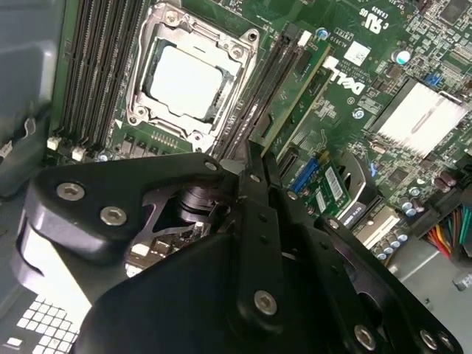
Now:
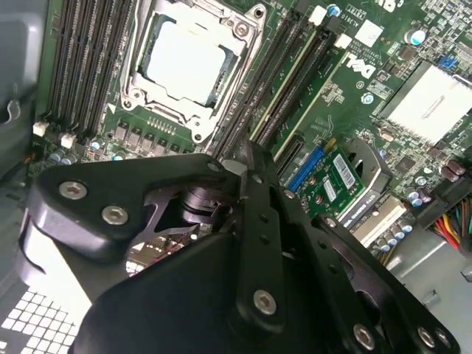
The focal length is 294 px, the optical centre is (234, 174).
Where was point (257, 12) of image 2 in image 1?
[250, 35]
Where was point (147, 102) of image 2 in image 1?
[150, 118]
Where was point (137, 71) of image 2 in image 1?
[141, 90]
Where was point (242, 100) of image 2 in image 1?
[239, 116]
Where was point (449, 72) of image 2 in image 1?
[435, 89]
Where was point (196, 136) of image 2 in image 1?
[197, 149]
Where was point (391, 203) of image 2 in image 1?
[385, 213]
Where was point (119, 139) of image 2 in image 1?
[125, 152]
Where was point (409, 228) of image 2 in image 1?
[404, 237]
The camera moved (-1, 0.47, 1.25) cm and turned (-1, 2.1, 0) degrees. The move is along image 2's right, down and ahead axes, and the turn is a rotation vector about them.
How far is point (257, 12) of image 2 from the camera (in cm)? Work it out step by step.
In image 1: (250, 35)
Lens distortion: small
With the camera's turn undone = (250, 35) rotated by (1, -2.1, 0) degrees = (239, 29)
Shift in x = 239 - 257 = -18 px
Pixels from centre = 239 - 234 = 5 px
Depth = (focal length × move right - pixels from centre × move ahead) / shift = (294 × (-1) - 5 × 1.25) / (-18) = (-294 - 6.25) / (-18) = -300.25 / (-18) = 16.7 cm
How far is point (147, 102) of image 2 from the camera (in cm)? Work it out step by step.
In image 1: (150, 118)
Lens distortion: small
With the camera's turn undone = (150, 118) rotated by (1, -2.1, 0) degrees = (138, 112)
Shift in y = 112 - 102 = 10 px
Pixels from centre = 112 - 174 = -62 px
Depth = (focal length × move down - pixels from centre × move ahead) / shift = (294 × 0.47 - (-62) × 1.25) / 10 = (138.18 - (-77.5)) / 10 = 215.68 / 10 = 21.6 cm
